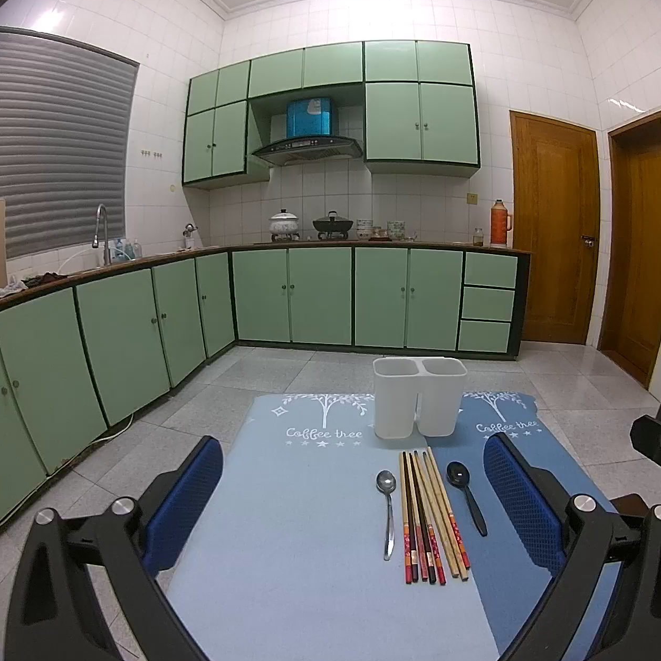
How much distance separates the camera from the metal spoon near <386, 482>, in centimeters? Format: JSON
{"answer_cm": 41.9}
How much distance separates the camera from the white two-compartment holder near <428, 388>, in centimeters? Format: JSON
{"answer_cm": 49.6}
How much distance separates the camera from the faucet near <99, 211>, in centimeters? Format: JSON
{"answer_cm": 127.6}
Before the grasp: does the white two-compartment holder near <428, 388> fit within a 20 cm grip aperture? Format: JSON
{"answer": true}
